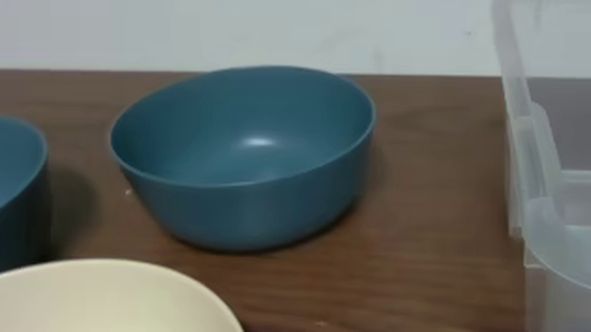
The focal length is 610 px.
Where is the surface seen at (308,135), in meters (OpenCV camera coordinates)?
(0.012, -0.023, 0.471)

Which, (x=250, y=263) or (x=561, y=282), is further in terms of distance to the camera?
(x=250, y=263)

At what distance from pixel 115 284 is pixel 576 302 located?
201 millimetres

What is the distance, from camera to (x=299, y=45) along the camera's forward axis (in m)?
0.614

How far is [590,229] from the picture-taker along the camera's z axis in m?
0.356

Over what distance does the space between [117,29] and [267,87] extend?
24.2cm

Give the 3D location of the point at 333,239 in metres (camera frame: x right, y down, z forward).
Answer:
(0.025, 0.047, 0.391)

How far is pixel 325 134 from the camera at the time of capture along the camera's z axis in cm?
46.0

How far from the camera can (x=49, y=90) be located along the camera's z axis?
63.6cm

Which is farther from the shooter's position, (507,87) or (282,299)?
(282,299)

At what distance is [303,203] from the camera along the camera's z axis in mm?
359

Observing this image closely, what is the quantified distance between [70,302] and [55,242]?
0.136m

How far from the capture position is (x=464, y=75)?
589mm

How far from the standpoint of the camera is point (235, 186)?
340 mm

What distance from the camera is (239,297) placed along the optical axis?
1.165 feet

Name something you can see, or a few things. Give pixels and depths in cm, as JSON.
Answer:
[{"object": "blue bowl", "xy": [246, 152], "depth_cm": 48.2}]

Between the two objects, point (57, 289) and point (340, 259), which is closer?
point (57, 289)

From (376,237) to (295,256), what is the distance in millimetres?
52
